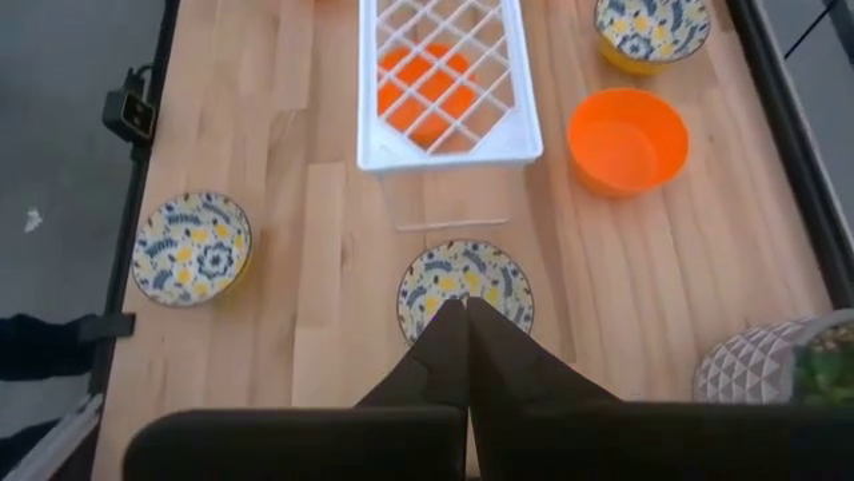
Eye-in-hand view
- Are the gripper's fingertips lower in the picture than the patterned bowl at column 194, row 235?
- yes
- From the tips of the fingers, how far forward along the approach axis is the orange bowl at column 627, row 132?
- approximately 39 cm
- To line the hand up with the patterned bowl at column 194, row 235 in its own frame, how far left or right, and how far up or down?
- left 26 cm / down 10 cm
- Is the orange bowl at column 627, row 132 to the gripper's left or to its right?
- right
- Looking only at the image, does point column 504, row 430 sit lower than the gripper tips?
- yes
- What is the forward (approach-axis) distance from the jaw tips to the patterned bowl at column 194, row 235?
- approximately 34 cm
